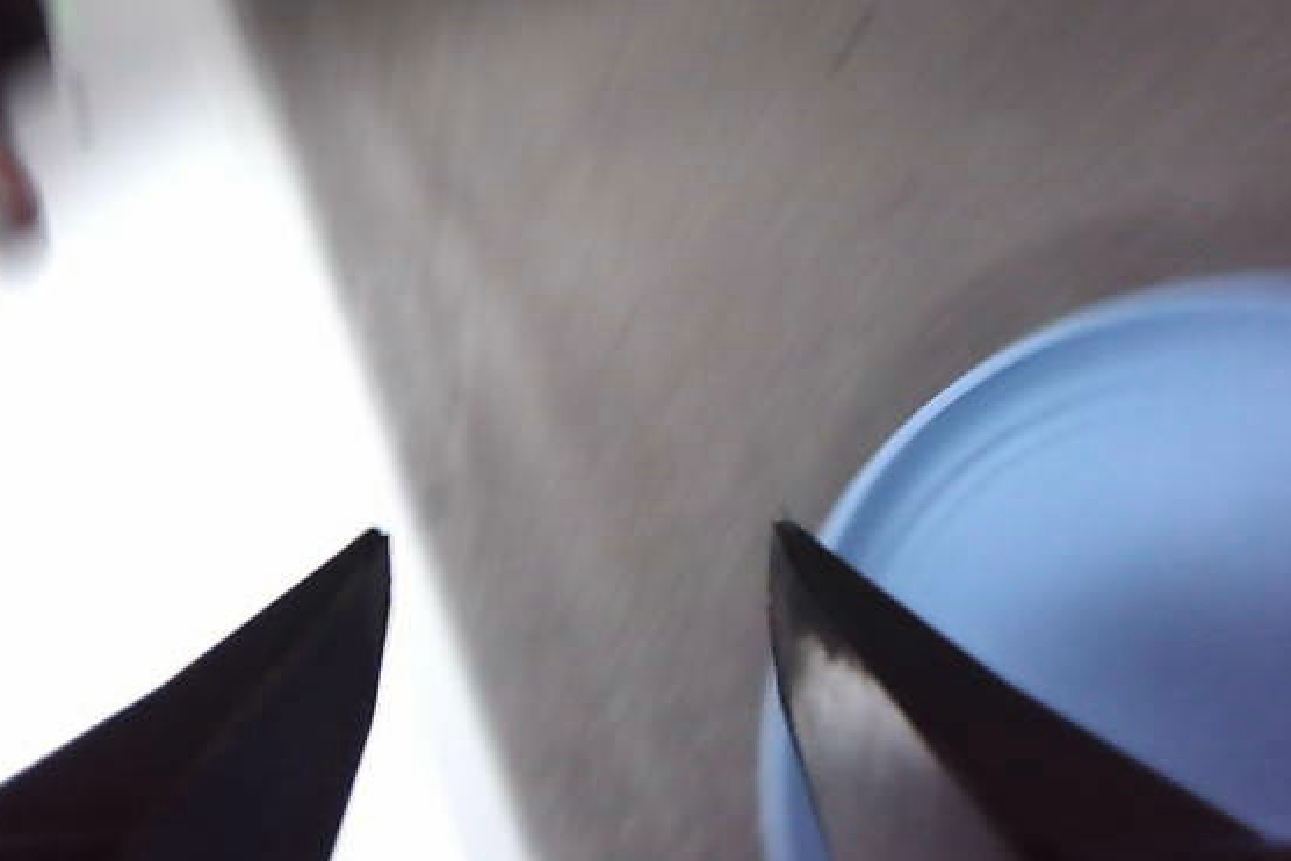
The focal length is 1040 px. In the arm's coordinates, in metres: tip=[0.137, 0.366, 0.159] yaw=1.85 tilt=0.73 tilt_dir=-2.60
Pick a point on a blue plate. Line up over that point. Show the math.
Blue plate: pixel (1118, 523)
Spot straight below the gripper: (699, 613)
Offset right in the picture ≈ 0.090 m
Offset up in the picture ≈ 0.019 m
Picture right, in the arm's axes = (cos(yaw), sin(yaw)) = (cos(1.85), sin(1.85)) = (-0.276, 0.961)
Picture up, in the arm's axes = (-sin(yaw), cos(yaw)) = (-0.961, -0.276)
Move = offset right · picture right + offset up · picture up = 0.090 · (-0.276, 0.961) + 0.019 · (-0.961, -0.276) = (-0.043, 0.081) m
New position = tip + move = (0.137, 0.366) + (-0.043, 0.081) = (0.094, 0.447) m
Distance to move = √((-0.043)² + 0.081²) = 0.092 m
Lined up before moving (within 0.02 m)? 0.092 ≥ 0.02, so no
